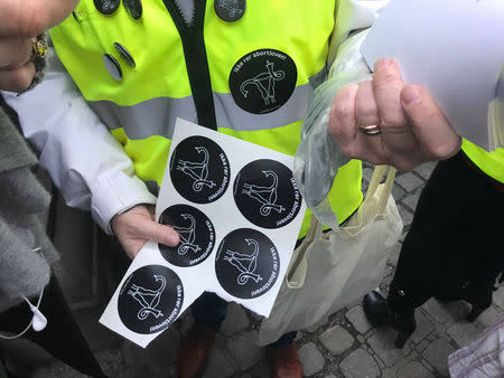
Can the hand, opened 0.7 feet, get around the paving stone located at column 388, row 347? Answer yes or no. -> yes
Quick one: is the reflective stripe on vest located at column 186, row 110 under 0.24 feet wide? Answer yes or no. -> yes
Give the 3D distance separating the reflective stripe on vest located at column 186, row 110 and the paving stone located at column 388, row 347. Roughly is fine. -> 3 feet
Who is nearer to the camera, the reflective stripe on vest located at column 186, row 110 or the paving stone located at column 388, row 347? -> the reflective stripe on vest
